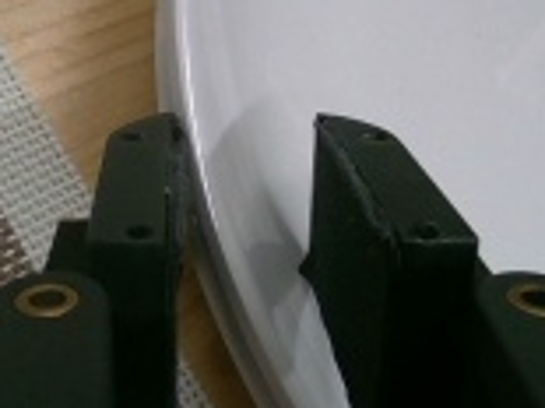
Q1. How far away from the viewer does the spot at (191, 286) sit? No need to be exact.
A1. 0.12 m

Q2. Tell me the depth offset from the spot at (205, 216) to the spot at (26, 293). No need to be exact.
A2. -0.03 m

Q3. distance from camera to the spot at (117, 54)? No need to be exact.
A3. 0.14 m

